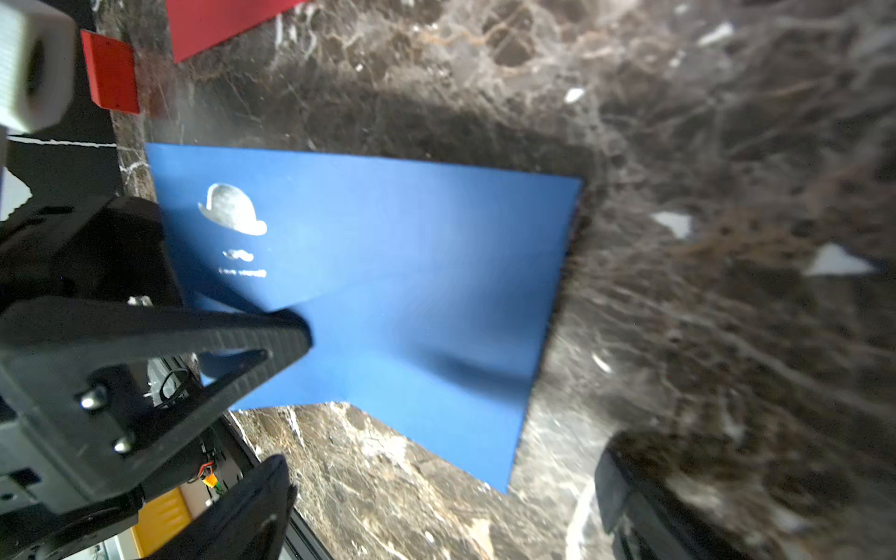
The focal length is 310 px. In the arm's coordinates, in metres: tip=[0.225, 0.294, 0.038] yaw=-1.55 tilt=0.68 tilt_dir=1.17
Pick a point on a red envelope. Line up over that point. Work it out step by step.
Red envelope: at (203, 22)
Going straight down, the gripper lands at: (488, 422)
Gap right in the picture ≈ -0.215 m
Gap up in the picture ≈ 0.186 m
Picture right, in the arm's axes = (cos(yaw), sin(yaw)) = (cos(-1.55), sin(-1.55)) = (0.021, -1.000)
Picture up, in the arm's axes = (-sin(yaw), cos(yaw)) = (1.000, 0.021)
Move = gap right × picture right + gap up × picture up = -0.215 × (0.021, -1.000) + 0.186 × (1.000, 0.021) = (0.181, 0.219) m
New position = tip + move = (0.225, 0.294) + (0.181, 0.219) = (0.406, 0.513) m
Length of the move = √(0.181² + 0.219²) = 0.284 m
Lined up before the move (within 0.02 m)? 0.284 ≥ 0.02, so no
